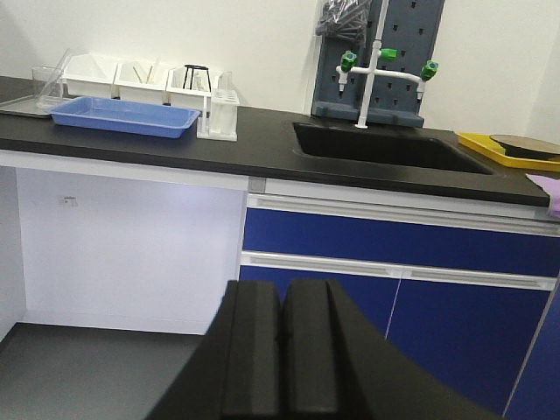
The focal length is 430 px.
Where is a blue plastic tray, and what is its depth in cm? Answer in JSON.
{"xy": [138, 113], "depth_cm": 122.1}
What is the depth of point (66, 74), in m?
1.328
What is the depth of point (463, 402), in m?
0.070
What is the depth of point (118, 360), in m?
1.377
